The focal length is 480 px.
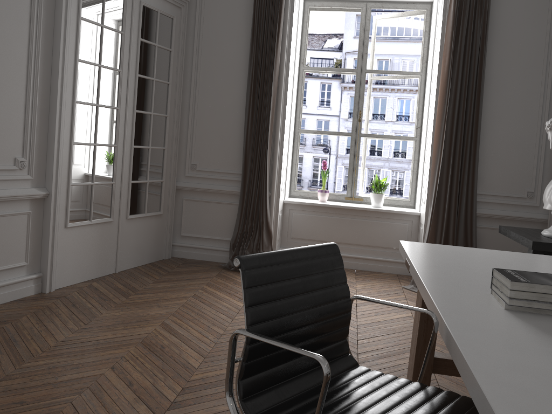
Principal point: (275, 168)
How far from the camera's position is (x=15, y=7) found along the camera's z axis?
3343mm

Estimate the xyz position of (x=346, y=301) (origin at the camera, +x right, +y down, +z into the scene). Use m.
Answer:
(0.25, 0.46, 1.67)

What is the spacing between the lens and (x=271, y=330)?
54.9 inches

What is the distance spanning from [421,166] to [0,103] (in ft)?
13.1

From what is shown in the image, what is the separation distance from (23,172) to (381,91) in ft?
20.2

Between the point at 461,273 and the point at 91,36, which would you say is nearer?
the point at 461,273

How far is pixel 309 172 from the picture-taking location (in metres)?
8.45

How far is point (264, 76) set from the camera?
4.92 meters

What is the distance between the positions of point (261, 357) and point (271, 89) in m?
3.76

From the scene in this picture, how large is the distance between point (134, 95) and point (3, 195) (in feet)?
4.98

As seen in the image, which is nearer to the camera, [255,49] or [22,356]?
[22,356]

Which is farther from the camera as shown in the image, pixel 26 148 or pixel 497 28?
pixel 497 28

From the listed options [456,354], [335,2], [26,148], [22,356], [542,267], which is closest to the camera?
[456,354]

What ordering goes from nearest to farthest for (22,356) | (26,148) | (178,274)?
(22,356) → (26,148) → (178,274)

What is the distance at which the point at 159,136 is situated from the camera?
4800 mm

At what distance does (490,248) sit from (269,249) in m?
2.18

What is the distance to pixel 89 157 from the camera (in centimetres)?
400

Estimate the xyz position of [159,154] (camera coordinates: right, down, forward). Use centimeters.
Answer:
(-118, -14, 483)

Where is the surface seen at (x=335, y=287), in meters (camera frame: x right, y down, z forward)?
(0.21, 0.41, 1.64)

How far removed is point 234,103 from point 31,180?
217 centimetres

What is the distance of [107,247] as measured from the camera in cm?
427

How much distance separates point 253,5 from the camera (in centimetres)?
490

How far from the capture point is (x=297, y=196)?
5.64 meters
